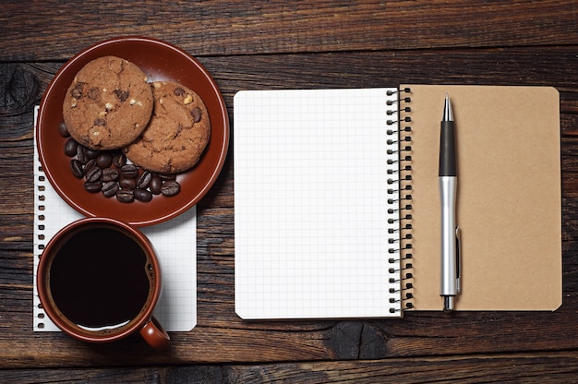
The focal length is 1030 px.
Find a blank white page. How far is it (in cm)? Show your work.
Location: (314, 203)
Edge pixels: (312, 90), (316, 316)
Apparent span = sqrt((316 - 312)^2 + (316 - 90)^2) = 226 px
Real span ≈ 14.9 cm
Distance = focal length * real span / apparent span = 1030 * 14.9 / 226 = 67.9 cm
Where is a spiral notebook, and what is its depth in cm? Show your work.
Location: (386, 201)
Edge pixels: (236, 207), (558, 193)
Apparent span = sqrt((558 - 236)^2 + (207 - 193)^2) = 322 px
Real span ≈ 21.3 cm
Distance = focal length * real span / apparent span = 1030 * 21.3 / 322 = 68.1 cm
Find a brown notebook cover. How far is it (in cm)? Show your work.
Location: (490, 196)
Edge pixels: (483, 87), (498, 308)
Apparent span = sqrt((498 - 483)^2 + (308 - 87)^2) = 222 px
Real span ≈ 14.7 cm
Distance = focal length * real span / apparent span = 1030 * 14.7 / 222 = 68.2 cm
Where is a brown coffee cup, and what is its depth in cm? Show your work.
Location: (102, 282)
Edge pixels: (54, 235), (165, 346)
Apparent span = sqrt((165 - 54)^2 + (346 - 235)^2) = 157 px
Real span ≈ 9.7 cm
Distance = focal length * real span / apparent span = 1030 * 9.7 / 157 = 63.6 cm
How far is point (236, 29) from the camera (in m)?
0.696
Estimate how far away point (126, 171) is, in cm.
67.7
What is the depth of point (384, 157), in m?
0.685
